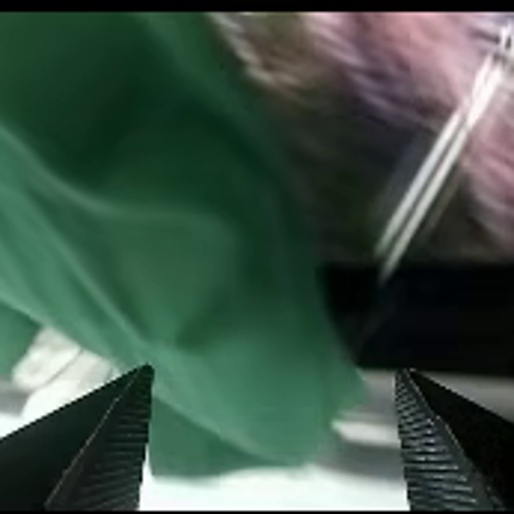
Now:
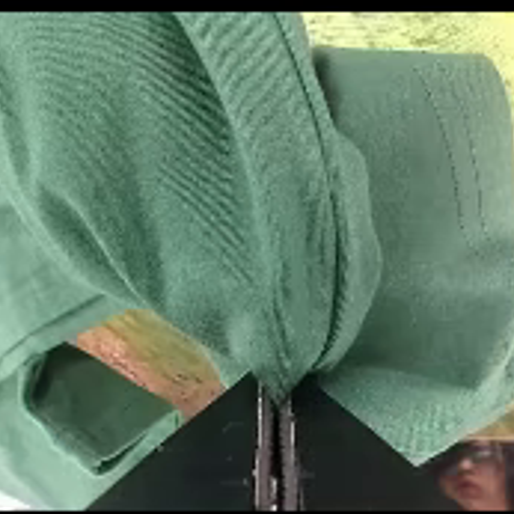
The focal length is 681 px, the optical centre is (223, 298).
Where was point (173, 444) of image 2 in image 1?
on the gripper
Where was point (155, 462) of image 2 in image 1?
on the gripper
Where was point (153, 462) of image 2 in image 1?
on the gripper
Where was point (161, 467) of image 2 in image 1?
on the gripper
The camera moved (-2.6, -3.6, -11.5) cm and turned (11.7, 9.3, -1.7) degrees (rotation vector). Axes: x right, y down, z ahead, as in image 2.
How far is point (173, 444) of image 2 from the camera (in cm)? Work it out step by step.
In image 1: it moves with the camera, so can't triangulate
Depth by eye ≈ 12.4 cm
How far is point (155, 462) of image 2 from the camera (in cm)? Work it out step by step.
In image 1: it moves with the camera, so can't triangulate
Depth by eye ≈ 11.7 cm
